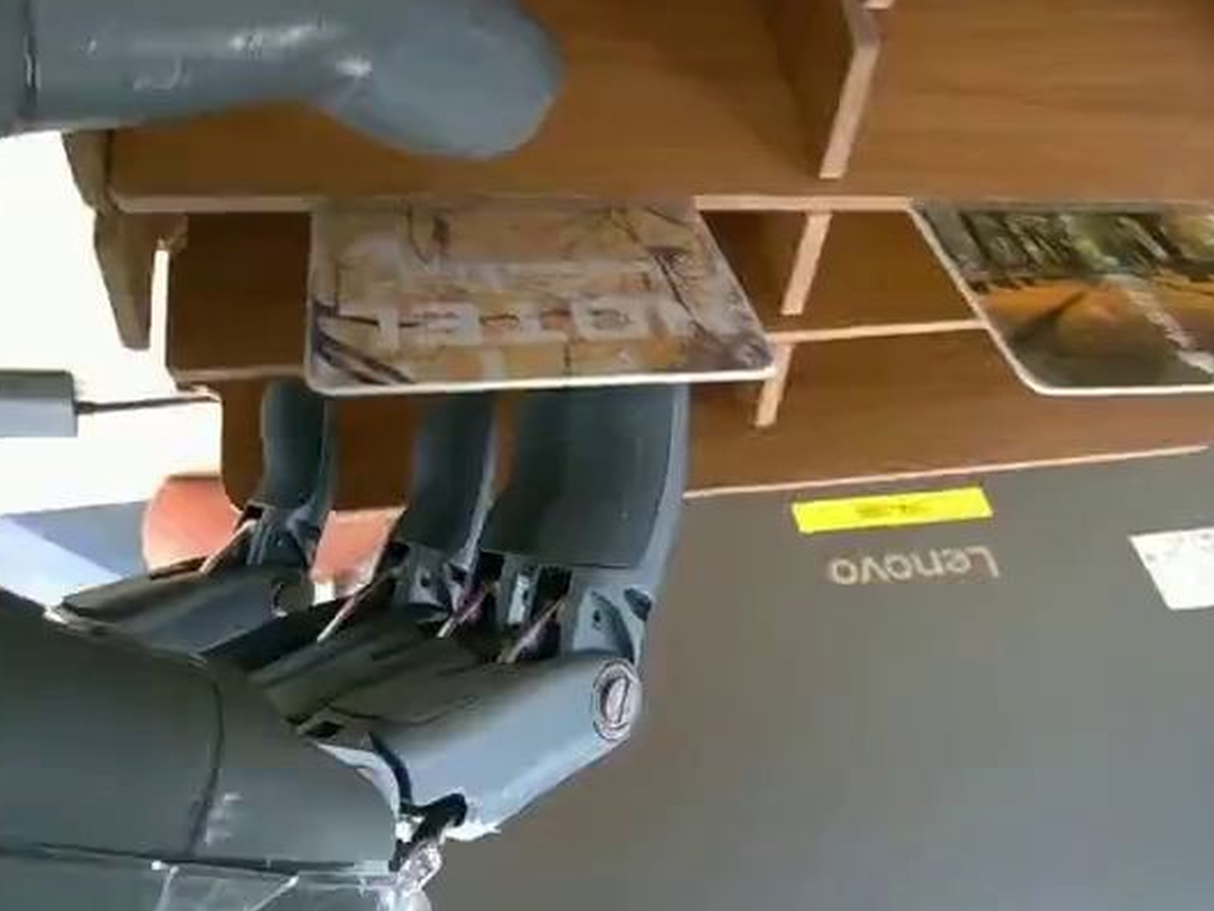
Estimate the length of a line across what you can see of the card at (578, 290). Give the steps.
Physical size ≈ 5.3 cm
Endpoints: (306, 300), (738, 285)
Size in the image = √((738 - 306)² + (300 - 285)²) = 432 px
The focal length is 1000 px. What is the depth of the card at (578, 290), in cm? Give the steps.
Depth = focal length · physical size / size in the image = 1000 · 5.3 / 432 = 12.3 cm
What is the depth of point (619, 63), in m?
0.152
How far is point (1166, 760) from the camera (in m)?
0.312
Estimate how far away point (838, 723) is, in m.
0.322
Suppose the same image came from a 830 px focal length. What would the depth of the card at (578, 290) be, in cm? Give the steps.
Depth = focal length · physical size / size in the image = 830 · 5.3 / 432 = 10.2 cm
